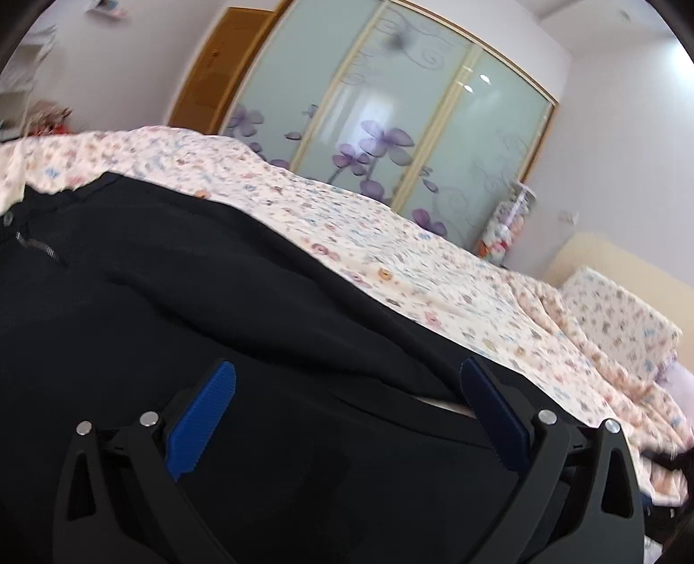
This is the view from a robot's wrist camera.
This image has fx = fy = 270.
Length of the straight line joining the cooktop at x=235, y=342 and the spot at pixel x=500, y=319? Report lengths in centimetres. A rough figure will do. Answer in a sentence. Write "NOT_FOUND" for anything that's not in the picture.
NOT_FOUND
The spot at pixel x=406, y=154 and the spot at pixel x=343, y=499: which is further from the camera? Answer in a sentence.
My answer is the spot at pixel x=406, y=154.
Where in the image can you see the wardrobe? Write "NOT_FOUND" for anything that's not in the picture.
x=394, y=105
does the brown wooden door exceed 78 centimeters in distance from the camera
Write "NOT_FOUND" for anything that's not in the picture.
Yes.
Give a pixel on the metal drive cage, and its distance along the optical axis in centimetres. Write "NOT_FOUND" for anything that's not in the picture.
NOT_FOUND
